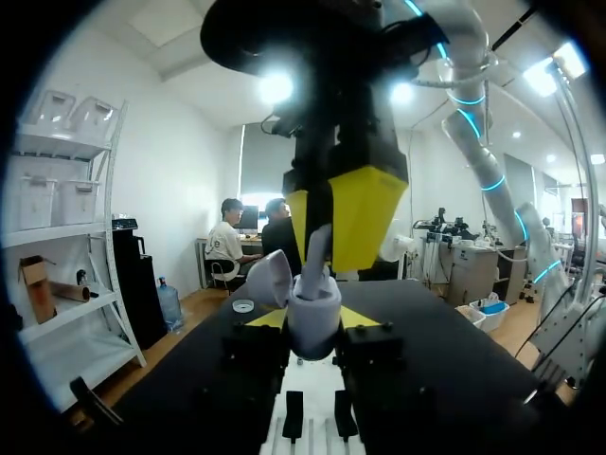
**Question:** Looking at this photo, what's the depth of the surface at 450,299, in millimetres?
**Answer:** Maybe 1667 millimetres.

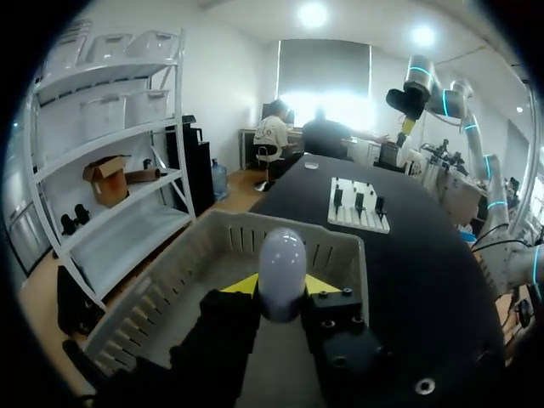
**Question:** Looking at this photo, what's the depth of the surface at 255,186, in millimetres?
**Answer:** Maybe 2385 millimetres.

